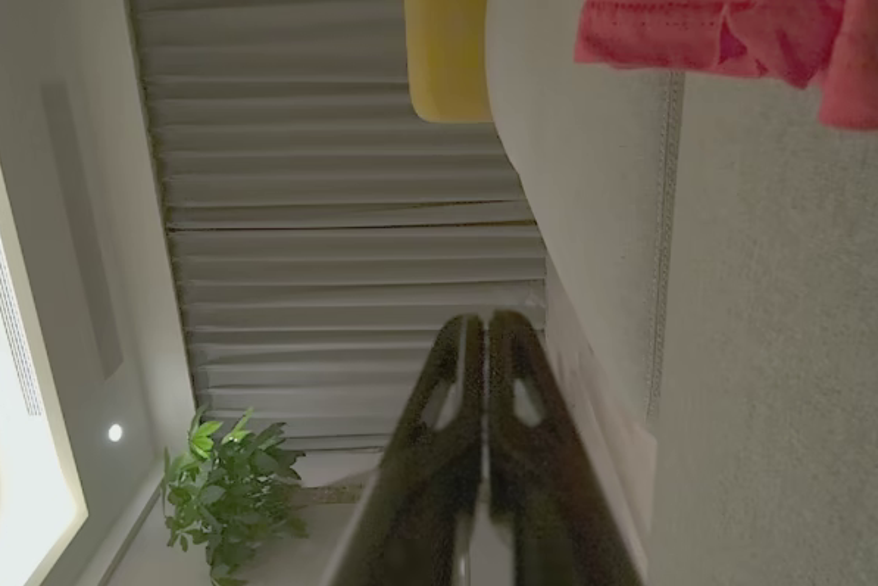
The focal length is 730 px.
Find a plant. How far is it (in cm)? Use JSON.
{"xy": [233, 476], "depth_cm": 340.0}
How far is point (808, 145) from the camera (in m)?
0.23
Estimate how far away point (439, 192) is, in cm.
377.0
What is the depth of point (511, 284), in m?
3.94
